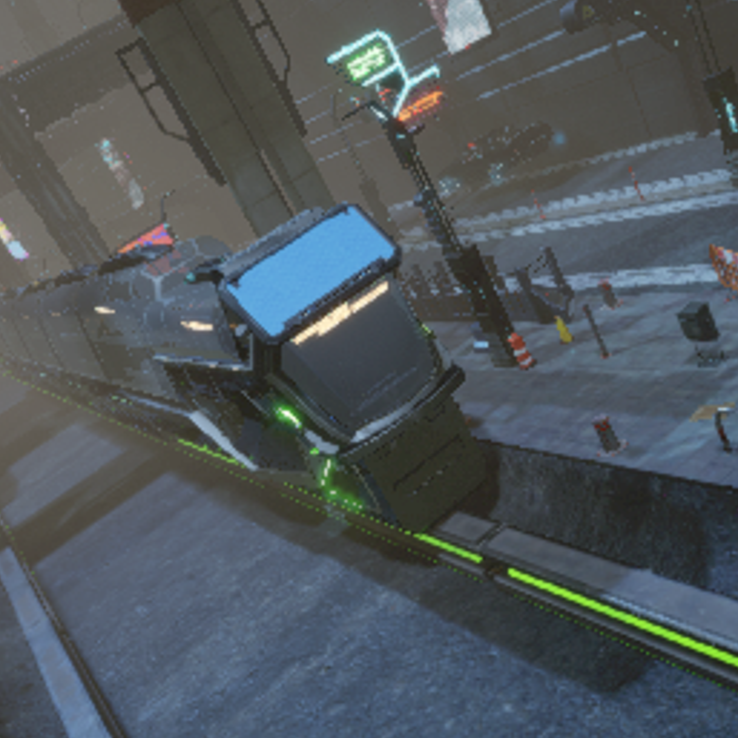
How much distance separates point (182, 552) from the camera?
72.6 feet

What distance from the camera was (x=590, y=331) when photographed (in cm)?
1852

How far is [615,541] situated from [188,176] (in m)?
58.4

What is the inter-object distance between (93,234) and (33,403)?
1931cm

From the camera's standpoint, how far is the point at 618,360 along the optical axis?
16566 millimetres

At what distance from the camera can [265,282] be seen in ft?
46.3

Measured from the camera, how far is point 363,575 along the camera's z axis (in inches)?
648

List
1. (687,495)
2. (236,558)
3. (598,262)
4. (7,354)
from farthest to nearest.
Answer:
(7,354) → (598,262) → (236,558) → (687,495)

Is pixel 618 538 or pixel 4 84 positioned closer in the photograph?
pixel 618 538

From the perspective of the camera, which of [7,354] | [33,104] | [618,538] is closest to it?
[618,538]

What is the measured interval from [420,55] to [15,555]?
941 inches

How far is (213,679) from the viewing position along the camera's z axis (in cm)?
1575

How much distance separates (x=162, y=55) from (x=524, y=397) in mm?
11494

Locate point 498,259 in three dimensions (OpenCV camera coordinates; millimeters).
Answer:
(3716, -2862, 27071)

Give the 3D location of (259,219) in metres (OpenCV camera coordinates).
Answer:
(-2.58, -3.33, 23.11)

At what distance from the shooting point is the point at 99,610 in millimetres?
21511

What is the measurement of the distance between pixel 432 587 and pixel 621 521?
3503mm

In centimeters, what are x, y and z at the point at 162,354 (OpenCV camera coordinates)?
(-429, -13, 1972)

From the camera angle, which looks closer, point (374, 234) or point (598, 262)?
point (374, 234)

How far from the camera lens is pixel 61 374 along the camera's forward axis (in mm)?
37548

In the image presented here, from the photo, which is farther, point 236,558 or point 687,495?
point 236,558

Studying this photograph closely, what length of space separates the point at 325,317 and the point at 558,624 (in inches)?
224

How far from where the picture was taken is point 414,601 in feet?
48.4
